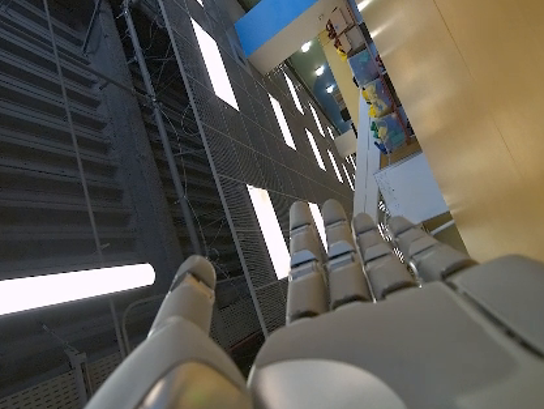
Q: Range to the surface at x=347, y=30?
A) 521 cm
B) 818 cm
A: A
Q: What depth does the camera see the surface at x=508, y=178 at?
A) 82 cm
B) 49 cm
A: B
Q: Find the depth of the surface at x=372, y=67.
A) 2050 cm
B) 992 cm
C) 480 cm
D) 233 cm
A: C
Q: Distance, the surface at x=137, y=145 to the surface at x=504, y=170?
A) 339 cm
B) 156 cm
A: A
